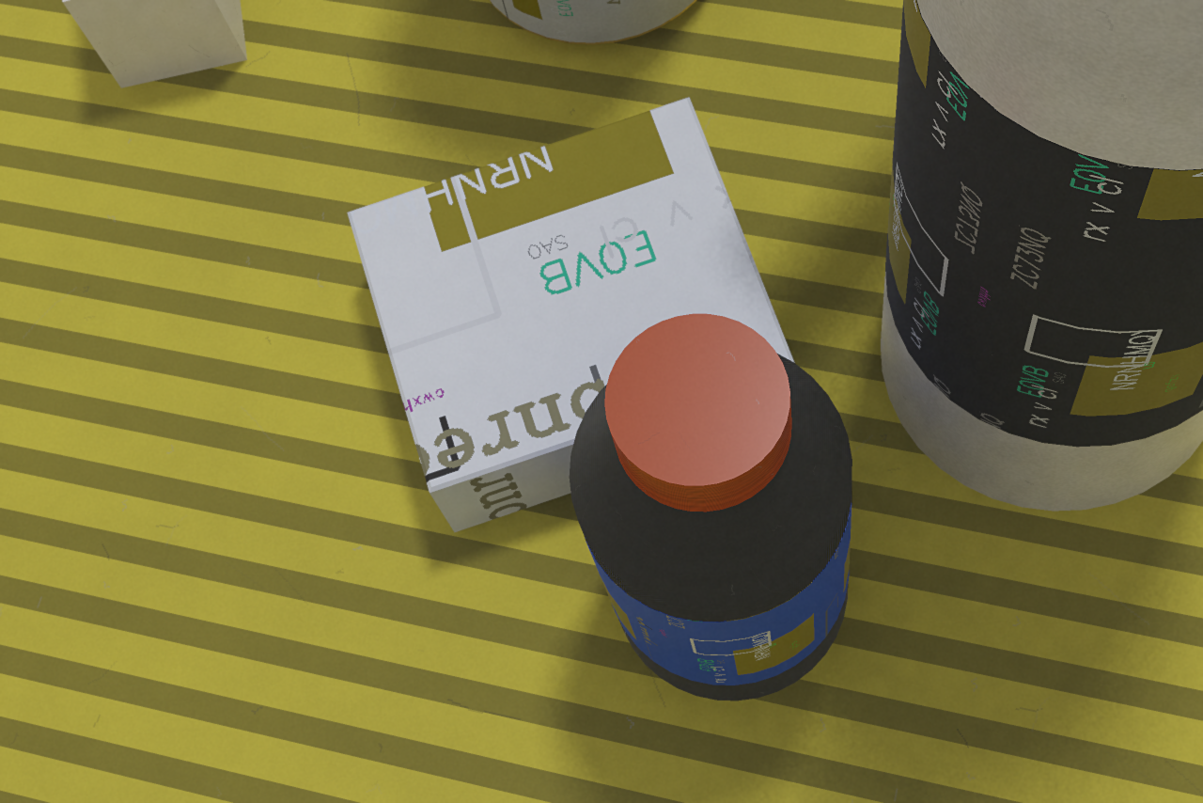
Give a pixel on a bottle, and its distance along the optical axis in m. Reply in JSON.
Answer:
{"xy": [717, 507], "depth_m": 0.293}

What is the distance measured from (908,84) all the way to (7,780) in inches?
9.74

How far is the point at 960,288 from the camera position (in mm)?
311

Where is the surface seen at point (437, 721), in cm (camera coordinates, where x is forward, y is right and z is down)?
(38.5, -3.5, 6.9)

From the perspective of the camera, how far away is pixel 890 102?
42.8cm

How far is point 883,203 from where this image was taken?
419 millimetres

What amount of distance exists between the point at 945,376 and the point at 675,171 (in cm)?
8.3

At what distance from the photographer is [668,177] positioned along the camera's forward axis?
0.40 metres

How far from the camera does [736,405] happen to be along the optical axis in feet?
0.94

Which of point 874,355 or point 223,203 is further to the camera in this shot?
point 223,203

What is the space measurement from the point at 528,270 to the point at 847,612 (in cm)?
10.1

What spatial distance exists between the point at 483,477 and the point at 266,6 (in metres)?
0.16

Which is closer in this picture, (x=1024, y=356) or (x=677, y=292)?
(x=1024, y=356)

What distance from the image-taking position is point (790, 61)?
0.44 metres

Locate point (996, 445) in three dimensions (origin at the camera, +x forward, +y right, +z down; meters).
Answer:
(0.361, 0.080, 0.009)

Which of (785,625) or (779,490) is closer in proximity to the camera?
(779,490)

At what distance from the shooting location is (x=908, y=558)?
38.6 cm

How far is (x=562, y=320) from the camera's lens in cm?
38.5
